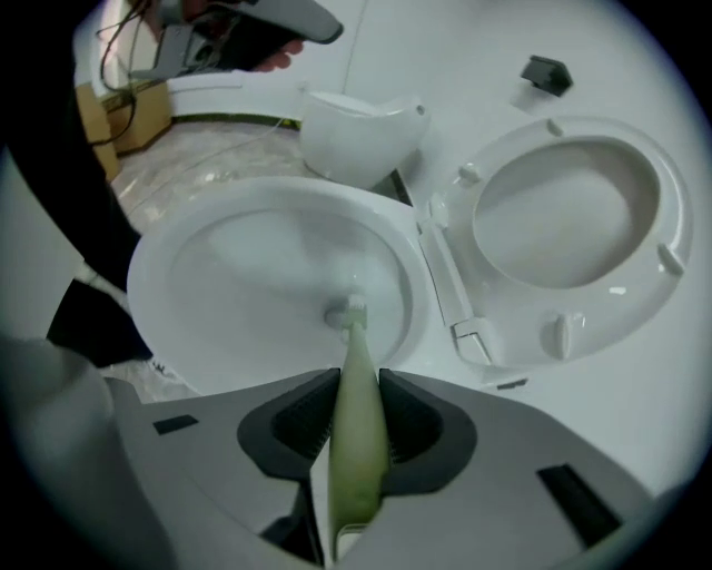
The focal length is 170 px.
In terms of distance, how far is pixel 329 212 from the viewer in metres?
0.292

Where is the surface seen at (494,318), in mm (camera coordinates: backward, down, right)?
(-190, 43, 182)

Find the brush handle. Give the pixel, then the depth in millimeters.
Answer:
(359,383), 100 millimeters

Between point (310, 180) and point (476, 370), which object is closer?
point (476, 370)

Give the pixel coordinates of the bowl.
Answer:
(267, 278)

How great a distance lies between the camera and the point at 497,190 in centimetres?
20.9

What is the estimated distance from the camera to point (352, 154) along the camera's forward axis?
759 mm

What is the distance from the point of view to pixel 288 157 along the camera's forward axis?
0.889 m

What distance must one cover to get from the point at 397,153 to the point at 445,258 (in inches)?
33.90

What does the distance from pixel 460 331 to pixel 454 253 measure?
127 millimetres

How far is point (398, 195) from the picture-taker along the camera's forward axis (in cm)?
114.4

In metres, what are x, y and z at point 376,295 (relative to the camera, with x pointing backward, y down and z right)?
(-0.396, 0.021, 0.040)

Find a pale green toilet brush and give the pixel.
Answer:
(357, 429)

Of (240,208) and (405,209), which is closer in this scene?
(240,208)

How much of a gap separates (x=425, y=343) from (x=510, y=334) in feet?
0.373

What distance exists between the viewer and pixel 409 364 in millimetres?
192

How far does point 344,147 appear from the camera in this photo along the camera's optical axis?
0.726 m

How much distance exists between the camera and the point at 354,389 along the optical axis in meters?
0.096

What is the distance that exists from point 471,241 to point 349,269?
25.8 centimetres

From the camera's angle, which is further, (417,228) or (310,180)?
(417,228)
